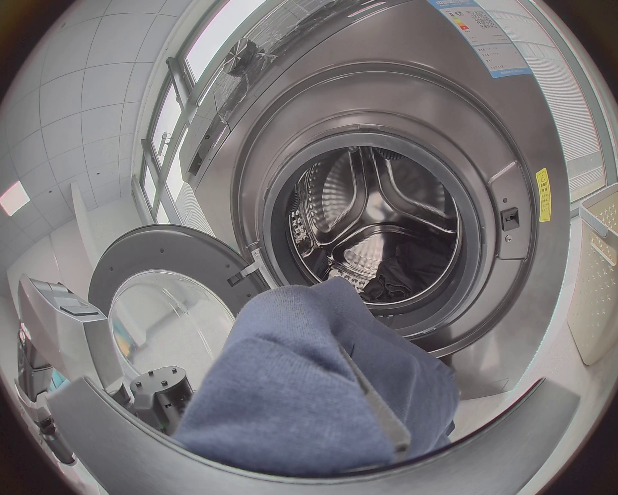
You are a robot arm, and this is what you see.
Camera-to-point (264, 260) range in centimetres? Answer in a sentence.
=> Its depth is about 32.2 centimetres.
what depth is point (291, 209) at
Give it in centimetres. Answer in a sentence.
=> The depth is 30.1 centimetres.
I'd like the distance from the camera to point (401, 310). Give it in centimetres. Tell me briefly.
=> Approximately 27.4 centimetres.
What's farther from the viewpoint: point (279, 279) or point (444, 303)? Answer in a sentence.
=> Point (279, 279) is deeper.
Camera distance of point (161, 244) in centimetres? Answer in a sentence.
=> Point (161, 244) sits about 24.1 centimetres away.
